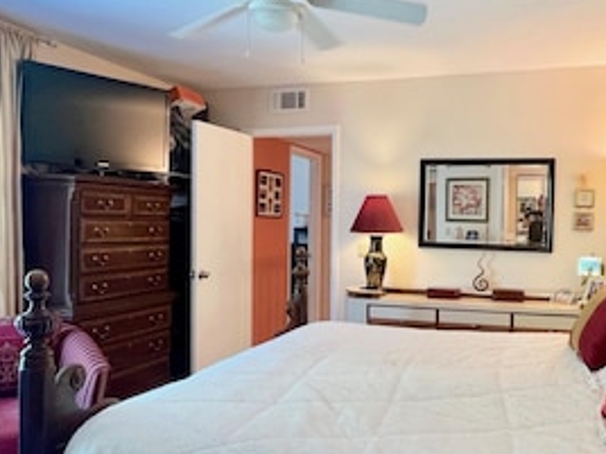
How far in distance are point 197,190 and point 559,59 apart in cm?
271

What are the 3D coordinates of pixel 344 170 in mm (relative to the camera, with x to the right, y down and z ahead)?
(364, -448, 4714)

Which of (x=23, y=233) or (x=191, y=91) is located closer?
(x=23, y=233)

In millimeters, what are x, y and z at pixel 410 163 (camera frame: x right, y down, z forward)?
(855, -486, 4504)

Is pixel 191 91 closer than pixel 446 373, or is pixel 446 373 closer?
pixel 446 373

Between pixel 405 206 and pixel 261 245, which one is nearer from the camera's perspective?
pixel 405 206

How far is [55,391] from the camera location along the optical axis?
1.64m

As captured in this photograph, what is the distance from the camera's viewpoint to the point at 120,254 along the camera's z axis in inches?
152

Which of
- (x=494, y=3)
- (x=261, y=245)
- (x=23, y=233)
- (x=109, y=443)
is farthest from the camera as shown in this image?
(x=261, y=245)

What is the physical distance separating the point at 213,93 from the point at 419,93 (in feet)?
6.02

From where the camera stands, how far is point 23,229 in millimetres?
3647

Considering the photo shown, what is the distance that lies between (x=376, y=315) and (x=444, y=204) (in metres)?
0.99

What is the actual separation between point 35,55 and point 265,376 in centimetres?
278

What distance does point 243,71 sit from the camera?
15.1 feet

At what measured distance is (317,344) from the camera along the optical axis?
2.54 metres

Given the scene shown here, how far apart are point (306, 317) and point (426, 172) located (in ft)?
8.37

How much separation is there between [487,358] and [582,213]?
84.1 inches

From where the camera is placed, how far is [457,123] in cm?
436

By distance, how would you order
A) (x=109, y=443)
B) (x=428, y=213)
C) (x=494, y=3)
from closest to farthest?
(x=109, y=443) → (x=494, y=3) → (x=428, y=213)

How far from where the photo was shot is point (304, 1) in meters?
2.75

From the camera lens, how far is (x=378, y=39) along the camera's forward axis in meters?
3.60

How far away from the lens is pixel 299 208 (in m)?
6.86

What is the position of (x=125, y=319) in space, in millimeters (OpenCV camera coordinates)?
(-1103, 596, 3900)
